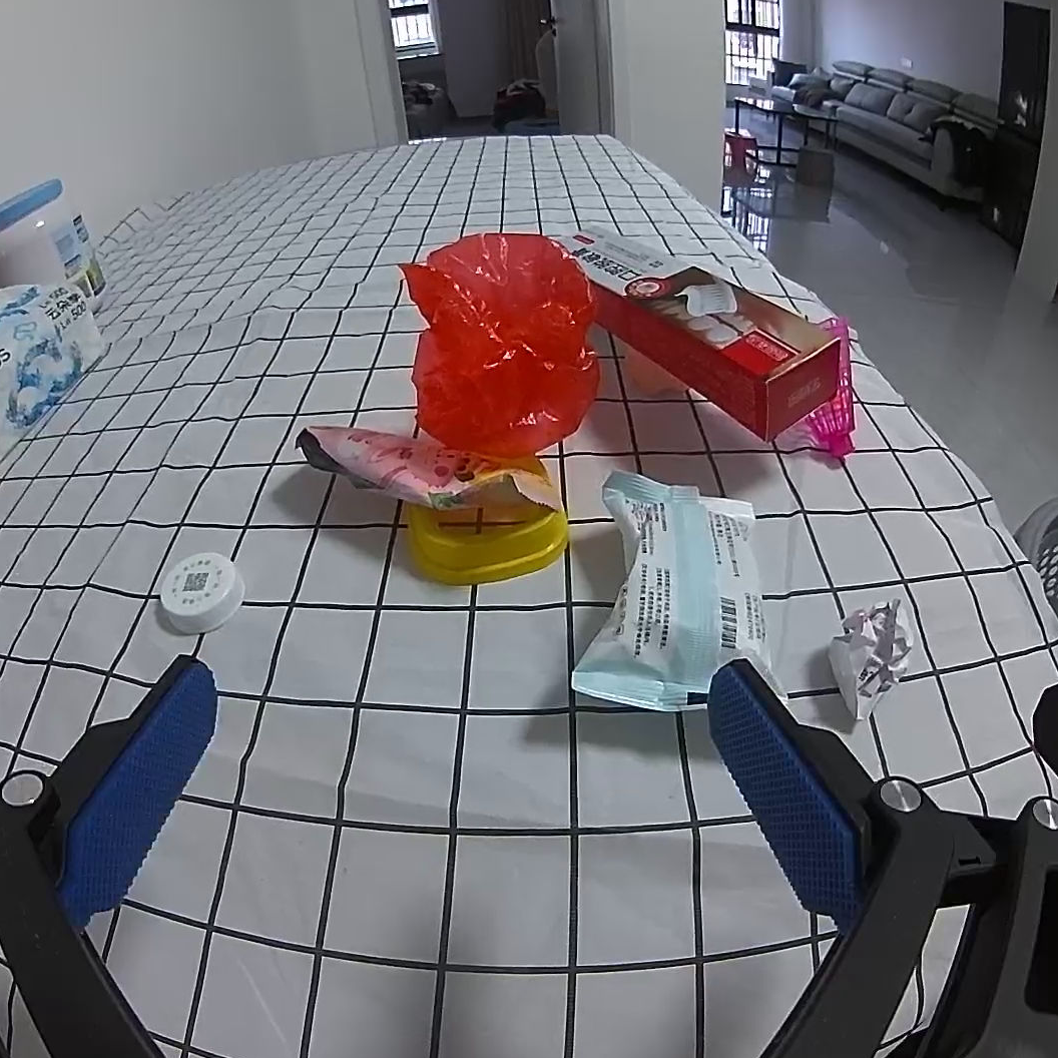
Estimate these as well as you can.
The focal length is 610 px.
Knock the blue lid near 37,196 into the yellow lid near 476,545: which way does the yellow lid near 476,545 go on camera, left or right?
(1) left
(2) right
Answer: 2
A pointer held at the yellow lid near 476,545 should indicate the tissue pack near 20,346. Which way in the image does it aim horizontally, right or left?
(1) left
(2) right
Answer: 1
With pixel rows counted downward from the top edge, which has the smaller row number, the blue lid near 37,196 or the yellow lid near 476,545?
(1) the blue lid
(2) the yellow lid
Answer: 1
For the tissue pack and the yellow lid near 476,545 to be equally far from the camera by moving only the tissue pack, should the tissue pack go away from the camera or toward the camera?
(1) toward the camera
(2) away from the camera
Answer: 1
